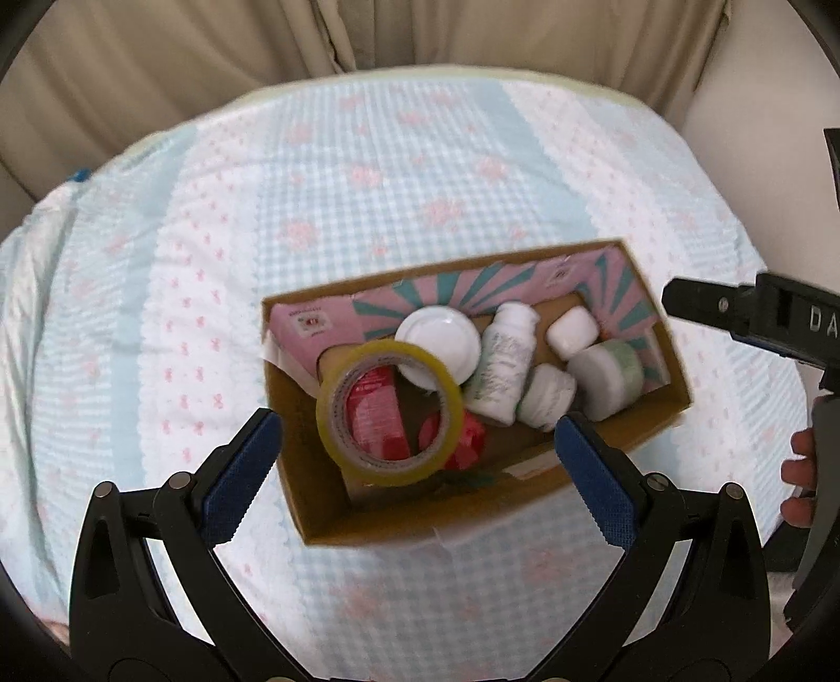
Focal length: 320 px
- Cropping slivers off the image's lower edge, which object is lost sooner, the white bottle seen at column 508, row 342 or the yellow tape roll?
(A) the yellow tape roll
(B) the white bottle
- A
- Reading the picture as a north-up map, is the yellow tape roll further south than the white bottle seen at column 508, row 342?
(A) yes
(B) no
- A
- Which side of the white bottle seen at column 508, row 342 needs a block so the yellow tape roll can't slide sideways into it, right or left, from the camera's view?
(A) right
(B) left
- B
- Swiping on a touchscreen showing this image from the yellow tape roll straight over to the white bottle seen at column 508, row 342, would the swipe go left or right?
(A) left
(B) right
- B
